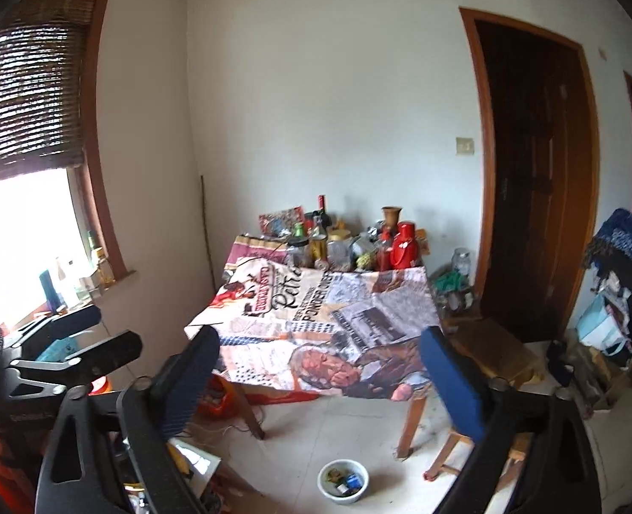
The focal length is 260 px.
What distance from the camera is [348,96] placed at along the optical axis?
3.459ft

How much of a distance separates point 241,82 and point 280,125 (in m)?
0.346

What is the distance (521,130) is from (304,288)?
1989 millimetres

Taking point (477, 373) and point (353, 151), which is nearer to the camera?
point (477, 373)

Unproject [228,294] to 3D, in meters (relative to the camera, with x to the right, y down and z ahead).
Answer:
(-0.328, 0.140, 0.941)

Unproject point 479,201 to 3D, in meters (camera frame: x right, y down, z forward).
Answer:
(0.802, -0.275, 1.087)

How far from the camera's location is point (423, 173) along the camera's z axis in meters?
1.119

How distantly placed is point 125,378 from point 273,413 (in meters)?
0.766

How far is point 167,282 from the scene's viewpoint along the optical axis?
1168 millimetres

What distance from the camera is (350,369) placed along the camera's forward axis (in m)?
0.643

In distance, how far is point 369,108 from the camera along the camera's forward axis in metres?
1.059

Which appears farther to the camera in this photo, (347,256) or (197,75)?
(197,75)

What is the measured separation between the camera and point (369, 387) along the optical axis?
65.6 centimetres

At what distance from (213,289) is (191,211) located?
50.4 centimetres

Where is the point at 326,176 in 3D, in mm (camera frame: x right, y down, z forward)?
(49, -393, 1240)

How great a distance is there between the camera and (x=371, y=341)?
63.8 centimetres

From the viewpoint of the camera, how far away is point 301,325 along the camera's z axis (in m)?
0.740

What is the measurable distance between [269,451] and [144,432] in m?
1.274

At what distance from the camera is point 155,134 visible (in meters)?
1.017

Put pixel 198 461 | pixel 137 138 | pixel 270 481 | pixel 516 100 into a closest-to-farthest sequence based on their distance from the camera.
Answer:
pixel 198 461 → pixel 270 481 → pixel 137 138 → pixel 516 100

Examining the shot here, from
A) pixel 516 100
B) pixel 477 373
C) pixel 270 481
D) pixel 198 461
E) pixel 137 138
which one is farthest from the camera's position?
pixel 516 100

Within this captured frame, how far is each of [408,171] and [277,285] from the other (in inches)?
31.07

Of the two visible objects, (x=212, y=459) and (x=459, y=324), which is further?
(x=459, y=324)
